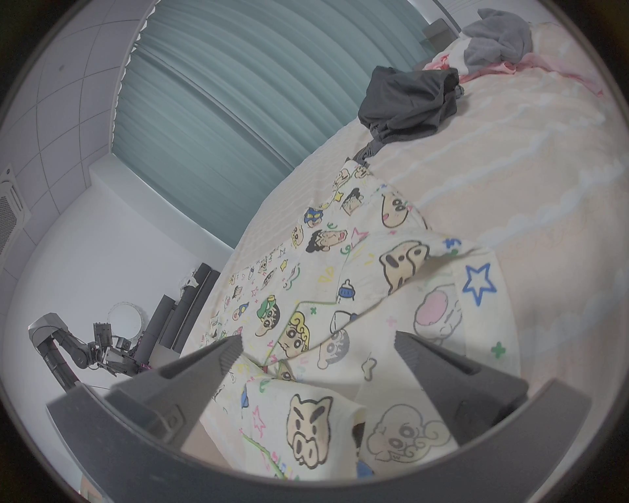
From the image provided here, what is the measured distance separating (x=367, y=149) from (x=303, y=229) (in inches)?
9.27

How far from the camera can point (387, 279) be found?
0.388 feet

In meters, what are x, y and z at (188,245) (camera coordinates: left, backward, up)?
(1.692, -1.972, 0.086)

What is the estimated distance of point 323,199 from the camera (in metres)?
0.370

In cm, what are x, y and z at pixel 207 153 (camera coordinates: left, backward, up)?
(107.9, -140.1, 99.2)

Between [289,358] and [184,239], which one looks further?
[184,239]

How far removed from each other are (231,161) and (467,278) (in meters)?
1.908

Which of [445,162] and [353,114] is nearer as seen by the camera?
[445,162]

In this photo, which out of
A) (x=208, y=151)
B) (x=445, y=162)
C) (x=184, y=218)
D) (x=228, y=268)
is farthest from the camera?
(x=184, y=218)

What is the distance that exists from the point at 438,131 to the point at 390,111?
12.2 centimetres

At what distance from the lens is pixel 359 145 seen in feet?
1.411

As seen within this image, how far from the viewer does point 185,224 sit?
1998 mm

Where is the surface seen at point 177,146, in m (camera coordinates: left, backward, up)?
(1.440, -1.301, 1.111)

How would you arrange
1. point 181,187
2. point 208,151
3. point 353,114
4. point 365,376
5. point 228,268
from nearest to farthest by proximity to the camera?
point 365,376
point 228,268
point 353,114
point 208,151
point 181,187

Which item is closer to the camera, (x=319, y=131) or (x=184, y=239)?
(x=319, y=131)

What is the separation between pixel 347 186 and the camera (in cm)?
28.6

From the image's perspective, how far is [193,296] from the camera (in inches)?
71.95

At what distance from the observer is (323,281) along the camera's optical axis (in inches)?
7.86

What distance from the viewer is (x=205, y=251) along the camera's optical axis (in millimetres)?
2123

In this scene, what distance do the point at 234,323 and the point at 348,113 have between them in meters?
1.508

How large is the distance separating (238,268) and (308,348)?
0.543 meters

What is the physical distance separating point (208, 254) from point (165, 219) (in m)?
0.780

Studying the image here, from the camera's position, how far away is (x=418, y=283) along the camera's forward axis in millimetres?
110
